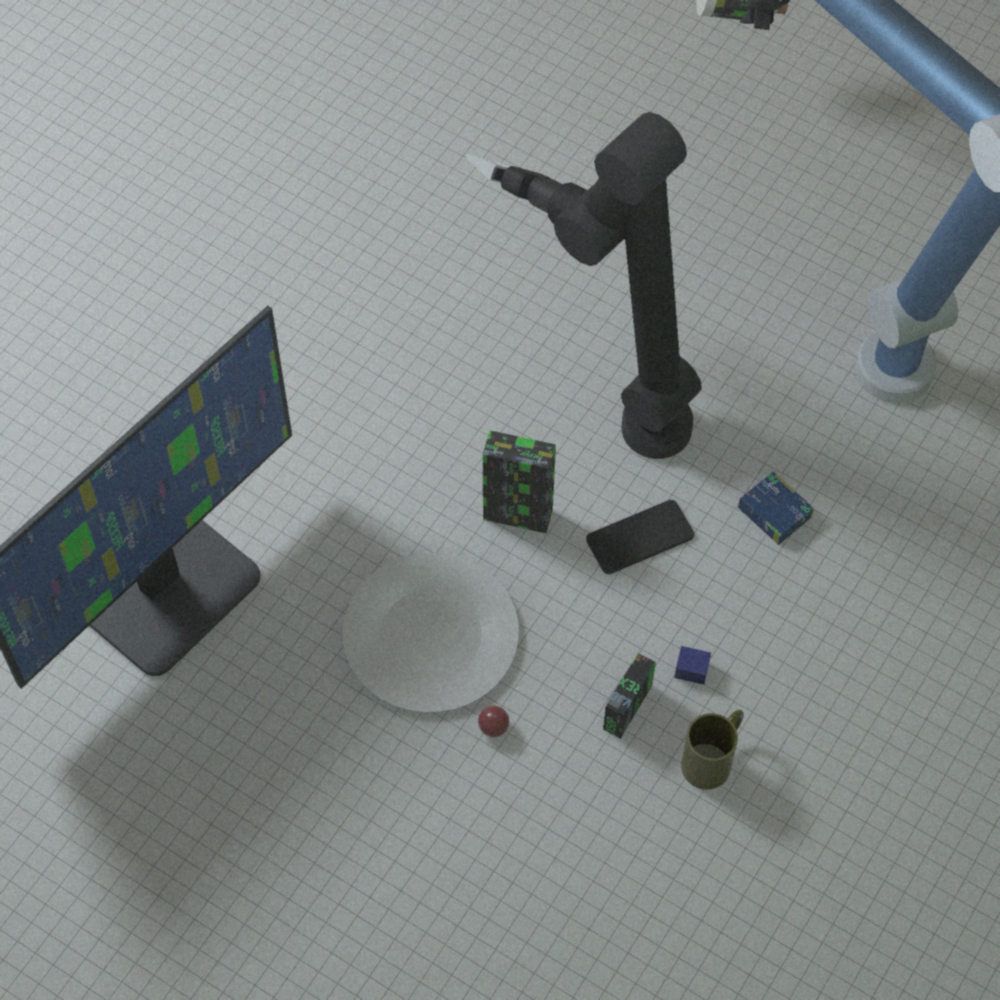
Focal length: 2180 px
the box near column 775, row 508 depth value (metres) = 3.08
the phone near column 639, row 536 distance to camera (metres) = 3.08
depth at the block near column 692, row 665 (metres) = 2.95
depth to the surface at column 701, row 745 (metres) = 2.93
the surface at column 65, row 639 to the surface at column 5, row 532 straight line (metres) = 0.29
